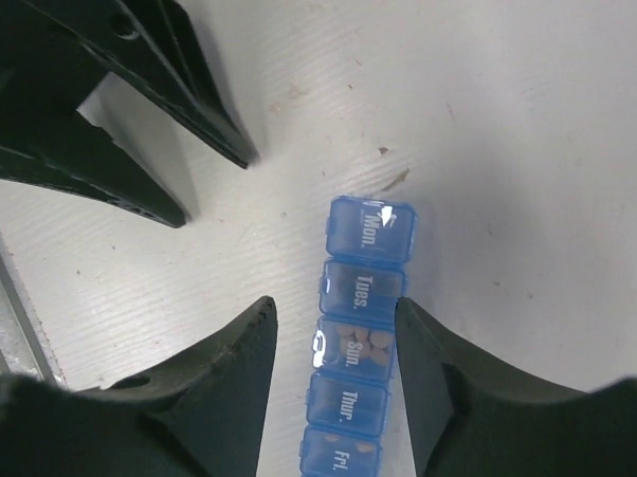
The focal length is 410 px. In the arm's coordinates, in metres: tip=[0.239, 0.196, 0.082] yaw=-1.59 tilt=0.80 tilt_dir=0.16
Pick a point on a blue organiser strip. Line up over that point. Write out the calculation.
Blue organiser strip: at (370, 233)
Going straight down, the gripper lands at: (354, 285)
Gap right in the image ≈ 0.009 m
Gap up in the image ≈ 0.024 m
Image right, in the arm's axes = (cos(yaw), sin(yaw)) = (cos(-1.59), sin(-1.59)) = (-0.019, -1.000)
Image up, in the arm's axes = (-sin(yaw), cos(yaw)) = (1.000, -0.019)
Move = gap right × image right + gap up × image up = 0.009 × (-0.019, -1.000) + 0.024 × (1.000, -0.019) = (0.024, -0.009) m
Target = tip + move = (0.239, 0.196) + (0.024, -0.009) = (0.263, 0.187) m
Distance to move = √(0.024² + (-0.009)²) = 0.026 m
Lined up before moving (within 0.02 m)? 0.026 ≥ 0.02, so no
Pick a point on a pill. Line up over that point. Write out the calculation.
Pill: at (382, 338)
Going straight down, the gripper lands at: (354, 285)
Gap right in the image ≈ 0.013 m
Gap up in the image ≈ -0.025 m
Image right, in the arm's axes = (cos(yaw), sin(yaw)) = (cos(-1.59), sin(-1.59)) = (-0.019, -1.000)
Image up, in the arm's axes = (-sin(yaw), cos(yaw)) = (1.000, -0.019)
Move = gap right × image right + gap up × image up = 0.013 × (-0.019, -1.000) + (-0.025) × (1.000, -0.019) = (-0.025, -0.013) m
Target = tip + move = (0.239, 0.196) + (-0.025, -0.013) = (0.214, 0.183) m
Distance to move = √((-0.025)² + (-0.013)²) = 0.028 m
Lined up before moving (within 0.02 m)? 0.028 ≥ 0.02, so no
